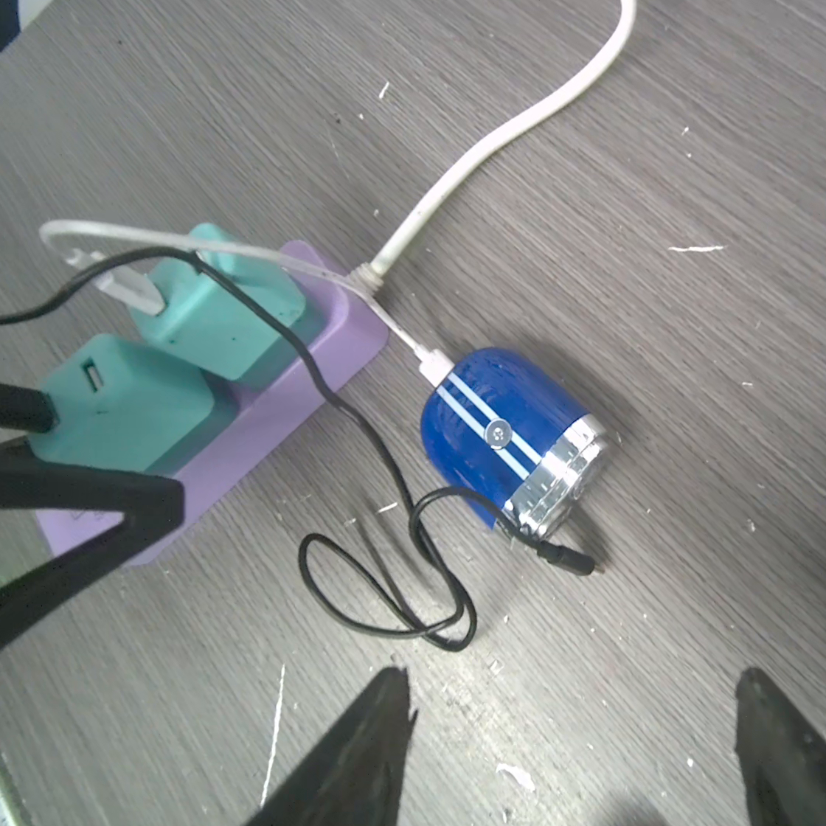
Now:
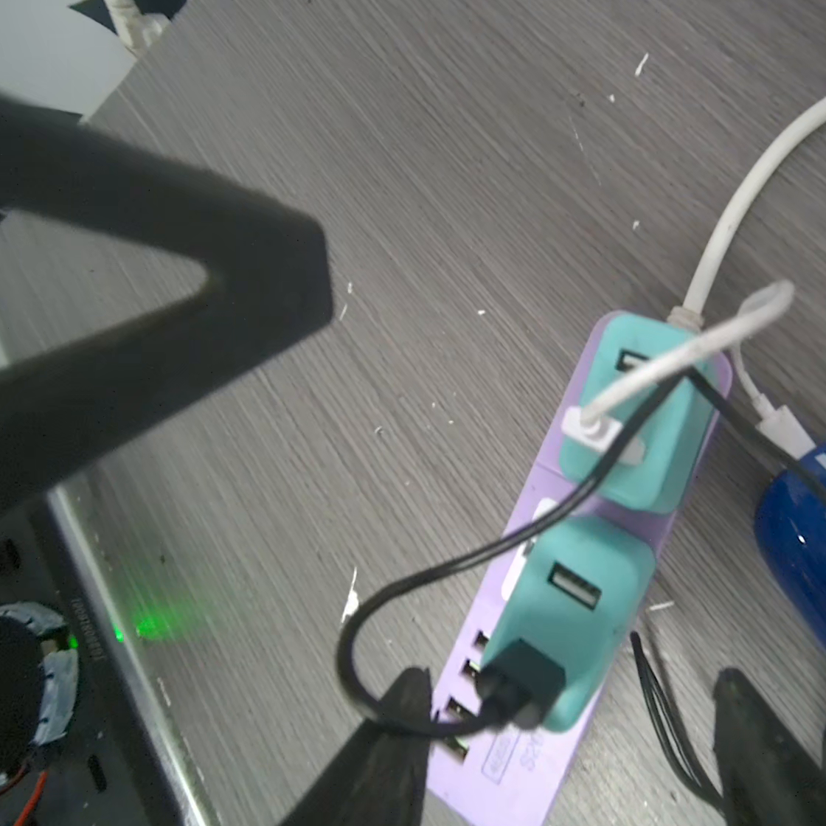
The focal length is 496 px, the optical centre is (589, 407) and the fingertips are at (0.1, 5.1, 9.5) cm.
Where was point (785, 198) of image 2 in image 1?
[485, 187]
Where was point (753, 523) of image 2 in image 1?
[421, 436]
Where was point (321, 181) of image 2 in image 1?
[123, 190]
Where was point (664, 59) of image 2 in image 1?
[400, 86]
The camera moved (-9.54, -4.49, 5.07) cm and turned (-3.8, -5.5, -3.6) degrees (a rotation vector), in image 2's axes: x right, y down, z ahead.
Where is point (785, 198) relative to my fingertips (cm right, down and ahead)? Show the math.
In image 1: (485, 187)
Lens distortion: small
Corrected for the turn = (485, 187) rotated by (3.8, 5.5, 3.6) degrees = (547, 145)
Parallax in x = 547 - 785 = -238 px
Pixels from centre = 547 - 589 = -42 px
Depth = (focal length * move right - pixels from centre * move ahead) / parallax = (496 * (-9.54) - (-42) * 5.07) / (-238) = (-4731.84 - (-212.94)) / (-238) = -4518.9 / (-238) = 19.0 cm
Right of the camera ≈ 7.5 cm
Down from the camera ≈ -7.5 cm
Offset = (right, down, depth) - fingertips = (7.5, -7.5, 19.0) - (0.1, 5.1, 9.5) = (7.4, -12.6, 9.5) cm
Between the fingers? no
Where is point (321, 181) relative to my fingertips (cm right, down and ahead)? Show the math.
In image 1: (123, 190)
Lens distortion: small
Corrected for the turn = (123, 190) rotated by (3.8, 5.5, 3.6) degrees = (207, 142)
Parallax in x = 207 - 321 = -114 px
Pixels from centre = 207 - 589 = -382 px
Depth = (focal length * move right - pixels from centre * move ahead) / parallax = (496 * (-9.54) - (-382) * 5.07) / (-114) = (-4731.84 - (-1936.74)) / (-114) = -2795.1 / (-114) = 24.5 cm
Right of the camera ≈ -13.2 cm
Down from the camera ≈ -10.5 cm
Offset = (right, down, depth) - fingertips = (-13.2, -10.5, 24.5) - (0.1, 5.1, 9.5) = (-13.3, -15.6, 15.0) cm
Between the fingers? no
